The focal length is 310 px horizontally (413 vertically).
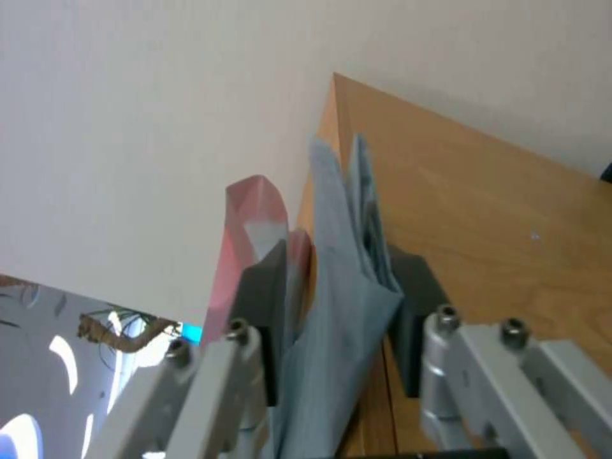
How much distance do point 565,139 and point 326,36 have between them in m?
0.34

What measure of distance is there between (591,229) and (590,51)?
196 mm

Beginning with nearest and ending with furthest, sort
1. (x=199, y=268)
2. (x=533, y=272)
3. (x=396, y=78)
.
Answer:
(x=533, y=272), (x=396, y=78), (x=199, y=268)

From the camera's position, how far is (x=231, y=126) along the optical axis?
409mm

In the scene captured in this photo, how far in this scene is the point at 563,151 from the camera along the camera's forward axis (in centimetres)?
42.6

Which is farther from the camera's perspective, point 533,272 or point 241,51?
point 241,51

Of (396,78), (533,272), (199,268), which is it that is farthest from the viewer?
(199,268)

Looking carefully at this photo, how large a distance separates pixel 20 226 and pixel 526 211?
0.68 meters

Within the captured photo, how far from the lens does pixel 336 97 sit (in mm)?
308

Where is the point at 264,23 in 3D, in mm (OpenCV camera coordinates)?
(-48, -181, 355)

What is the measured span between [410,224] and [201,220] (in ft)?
1.16

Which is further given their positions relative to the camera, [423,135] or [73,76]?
[73,76]

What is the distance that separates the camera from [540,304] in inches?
7.88

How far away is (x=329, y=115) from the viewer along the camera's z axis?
1.076 feet

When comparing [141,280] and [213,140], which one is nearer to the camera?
[213,140]

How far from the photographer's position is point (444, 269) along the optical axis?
0.633ft

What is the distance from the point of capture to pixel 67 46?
1.200 feet

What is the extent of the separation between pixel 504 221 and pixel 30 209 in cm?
62.2

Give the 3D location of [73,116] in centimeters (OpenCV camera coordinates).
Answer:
(-30.6, -11.5, 40.5)

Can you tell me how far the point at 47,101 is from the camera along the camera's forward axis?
1.297 ft

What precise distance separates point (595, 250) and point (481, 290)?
16.6 cm

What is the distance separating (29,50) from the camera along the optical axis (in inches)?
14.49

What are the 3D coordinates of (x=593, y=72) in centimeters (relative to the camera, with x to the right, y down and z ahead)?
(36.0, -15.0, 38.3)
